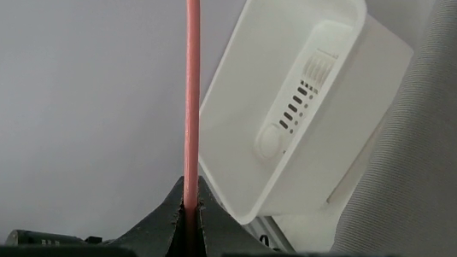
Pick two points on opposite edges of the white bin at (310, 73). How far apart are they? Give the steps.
Actual size ≈ 28.8 cm
Edges: (216, 72), (367, 138)
Apparent size = sqrt((367 - 216)^2 + (138 - 72)^2) = 165 px
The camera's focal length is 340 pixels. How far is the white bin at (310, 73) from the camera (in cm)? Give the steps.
Distance from the camera = focal length * actual size / apparent size = 340 * 28.8 / 165 = 59.3 cm
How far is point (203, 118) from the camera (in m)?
0.671
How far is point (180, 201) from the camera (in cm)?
10.9
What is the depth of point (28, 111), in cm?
58.0
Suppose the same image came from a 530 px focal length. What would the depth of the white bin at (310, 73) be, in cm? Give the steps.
Distance from the camera = focal length * actual size / apparent size = 530 * 28.8 / 165 = 92.5 cm
